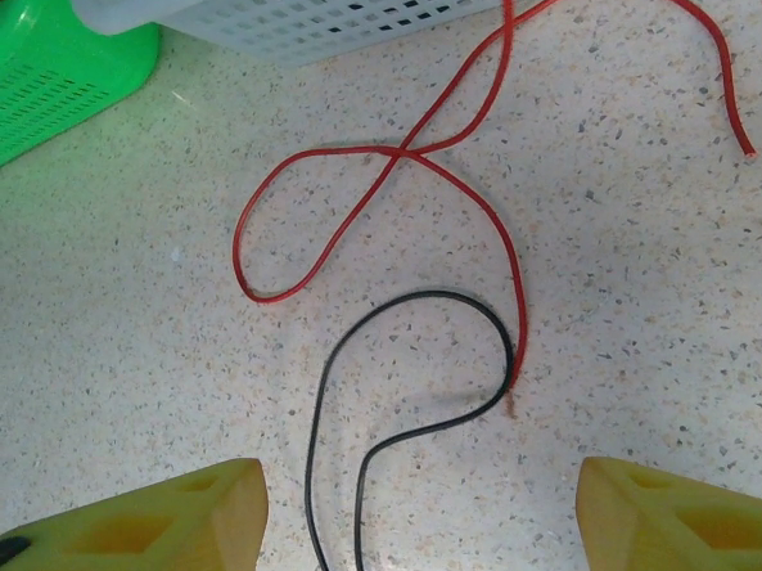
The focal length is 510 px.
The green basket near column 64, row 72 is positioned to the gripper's left.
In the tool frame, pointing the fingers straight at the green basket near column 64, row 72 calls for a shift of 8.7 inches left and 2.4 inches up.
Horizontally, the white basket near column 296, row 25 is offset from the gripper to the left.
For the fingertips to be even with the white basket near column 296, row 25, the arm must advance 7.8 inches.
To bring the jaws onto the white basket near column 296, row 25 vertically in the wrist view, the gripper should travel 3.3 inches up.
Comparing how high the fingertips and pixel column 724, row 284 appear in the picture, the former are lower.
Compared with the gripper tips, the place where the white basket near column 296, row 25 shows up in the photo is higher.
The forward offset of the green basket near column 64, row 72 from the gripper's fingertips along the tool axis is 10.8 inches.
